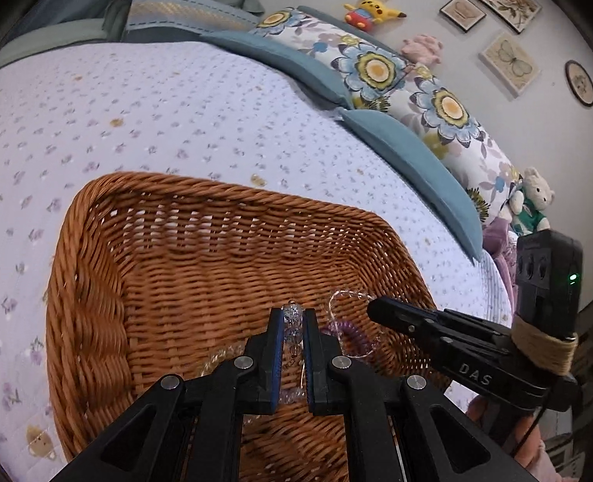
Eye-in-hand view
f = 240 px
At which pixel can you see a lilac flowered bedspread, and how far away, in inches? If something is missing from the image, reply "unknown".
[164, 115], 10.6 inches

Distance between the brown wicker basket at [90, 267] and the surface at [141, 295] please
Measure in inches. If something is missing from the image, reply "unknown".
roughly 1.8 inches

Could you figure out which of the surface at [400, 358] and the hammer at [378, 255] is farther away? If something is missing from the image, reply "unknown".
unknown

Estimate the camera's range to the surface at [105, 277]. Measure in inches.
roughly 4.1 inches

